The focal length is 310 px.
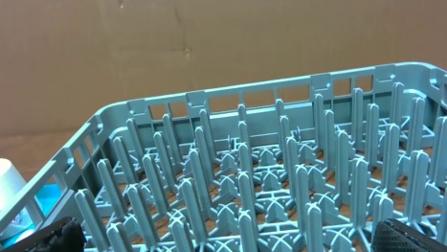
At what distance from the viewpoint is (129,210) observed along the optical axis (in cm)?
40.4

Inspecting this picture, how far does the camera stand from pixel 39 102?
2.256 feet

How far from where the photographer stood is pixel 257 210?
0.371 metres

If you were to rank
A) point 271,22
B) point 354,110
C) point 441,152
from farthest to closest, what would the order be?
point 271,22, point 354,110, point 441,152

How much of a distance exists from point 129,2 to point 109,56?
4.61 inches

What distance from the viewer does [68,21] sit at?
597mm

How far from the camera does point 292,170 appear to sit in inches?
15.13

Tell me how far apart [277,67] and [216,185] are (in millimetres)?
278

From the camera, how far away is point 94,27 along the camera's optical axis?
1.956 feet

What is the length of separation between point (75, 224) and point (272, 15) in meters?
0.529

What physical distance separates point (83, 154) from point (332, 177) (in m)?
0.329

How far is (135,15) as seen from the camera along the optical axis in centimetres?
57.7

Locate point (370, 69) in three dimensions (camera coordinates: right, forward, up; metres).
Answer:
(0.214, 0.446, 0.082)

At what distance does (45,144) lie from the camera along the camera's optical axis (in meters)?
0.660

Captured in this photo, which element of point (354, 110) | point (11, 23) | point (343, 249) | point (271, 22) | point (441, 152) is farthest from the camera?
point (11, 23)

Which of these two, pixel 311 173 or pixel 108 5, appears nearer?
pixel 311 173

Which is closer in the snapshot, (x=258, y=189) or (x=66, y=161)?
(x=66, y=161)

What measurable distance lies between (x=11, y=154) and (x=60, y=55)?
0.228 meters

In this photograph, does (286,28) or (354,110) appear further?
(286,28)

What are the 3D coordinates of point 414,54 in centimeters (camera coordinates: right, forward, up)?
(35.0, 55.8, 13.2)

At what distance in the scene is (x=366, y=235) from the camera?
30.8 cm

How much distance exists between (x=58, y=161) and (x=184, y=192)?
157 millimetres

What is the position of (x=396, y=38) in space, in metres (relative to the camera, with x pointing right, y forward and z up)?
(0.313, 0.550, 0.157)
